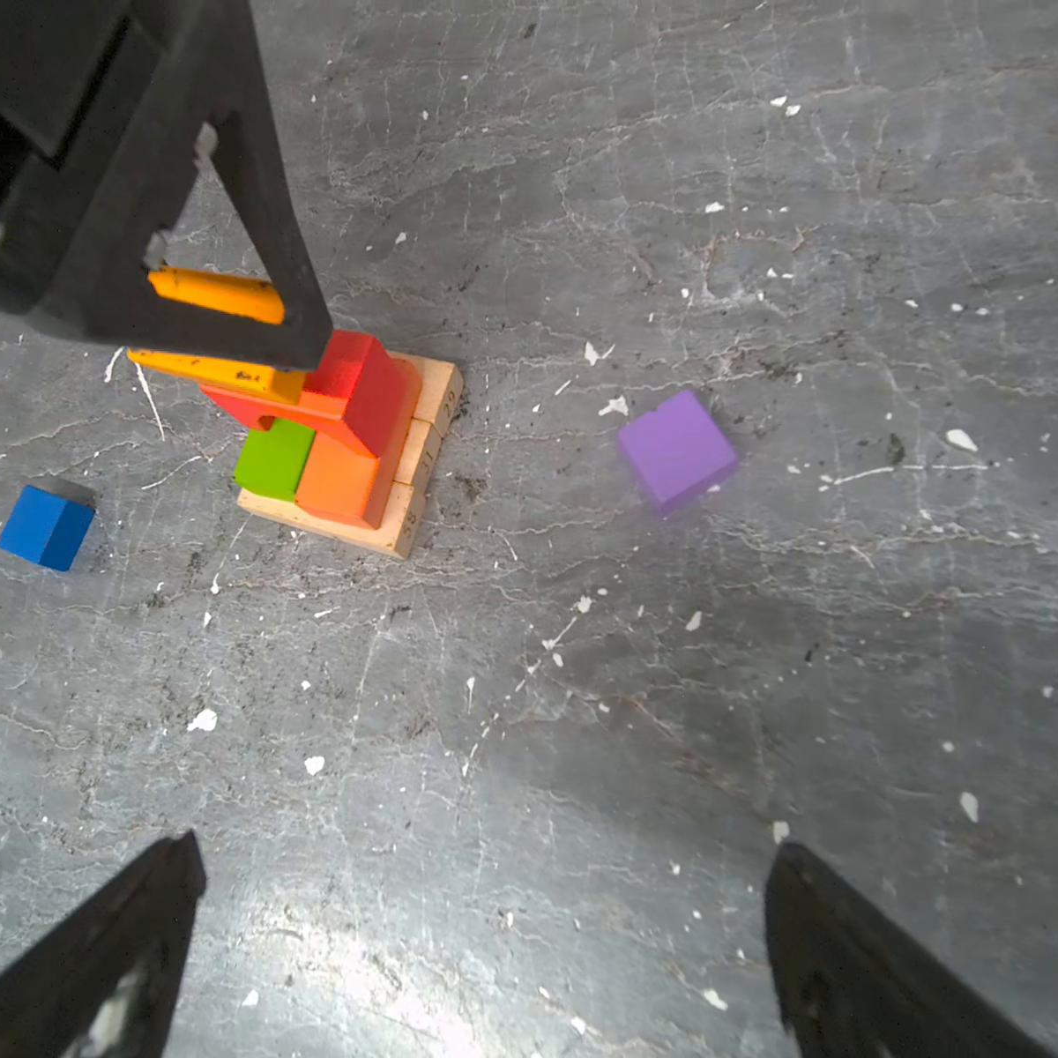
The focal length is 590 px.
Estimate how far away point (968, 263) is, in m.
0.207
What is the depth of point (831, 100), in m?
0.240
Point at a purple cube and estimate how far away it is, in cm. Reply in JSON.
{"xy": [678, 453], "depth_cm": 19.9}
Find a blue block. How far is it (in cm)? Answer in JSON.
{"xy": [49, 523], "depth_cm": 26.5}
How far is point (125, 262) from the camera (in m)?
0.098
